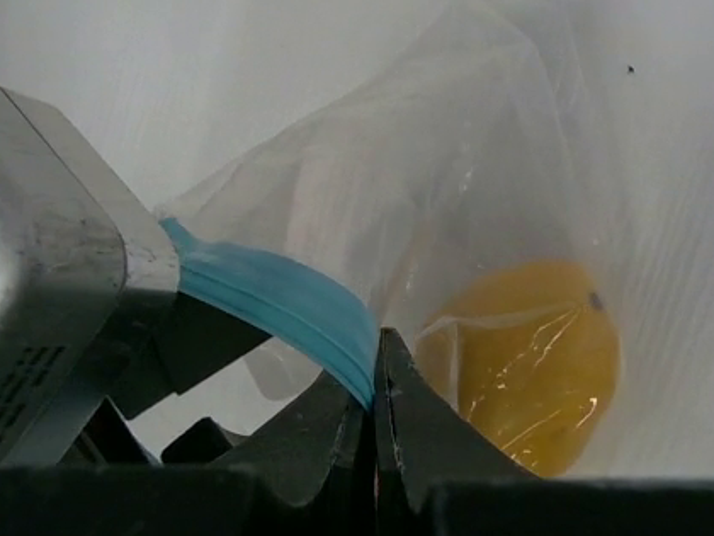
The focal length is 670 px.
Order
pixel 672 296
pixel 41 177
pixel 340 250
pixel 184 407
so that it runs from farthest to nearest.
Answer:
pixel 184 407
pixel 340 250
pixel 672 296
pixel 41 177

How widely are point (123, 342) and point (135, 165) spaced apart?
26.3 centimetres

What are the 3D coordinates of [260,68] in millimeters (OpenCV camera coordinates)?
(-43, -90, 299)

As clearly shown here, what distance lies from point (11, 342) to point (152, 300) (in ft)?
0.06

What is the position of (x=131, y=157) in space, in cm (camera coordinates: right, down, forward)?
(-11.1, -5.5, 33.3)

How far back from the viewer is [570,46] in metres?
0.24

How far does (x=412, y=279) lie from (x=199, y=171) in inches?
4.66

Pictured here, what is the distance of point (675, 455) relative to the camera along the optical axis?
0.777 ft

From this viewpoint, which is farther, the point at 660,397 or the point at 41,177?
the point at 660,397

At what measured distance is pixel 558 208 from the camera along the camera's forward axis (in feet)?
0.81

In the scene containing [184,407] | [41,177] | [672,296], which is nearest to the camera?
[41,177]

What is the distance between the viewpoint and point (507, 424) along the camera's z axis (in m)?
0.25

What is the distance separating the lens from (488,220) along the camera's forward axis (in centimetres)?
25.8

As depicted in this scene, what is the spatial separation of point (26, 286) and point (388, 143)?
217 mm

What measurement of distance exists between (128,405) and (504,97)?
173 mm

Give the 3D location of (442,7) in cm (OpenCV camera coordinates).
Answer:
(3.4, -10.4, 26.2)

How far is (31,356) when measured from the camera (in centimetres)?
7.7

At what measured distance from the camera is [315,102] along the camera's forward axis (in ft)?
0.95

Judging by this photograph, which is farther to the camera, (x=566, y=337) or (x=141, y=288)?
(x=566, y=337)

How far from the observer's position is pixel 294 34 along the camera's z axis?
291 mm

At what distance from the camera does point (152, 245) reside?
85 mm

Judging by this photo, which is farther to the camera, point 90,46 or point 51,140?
point 90,46
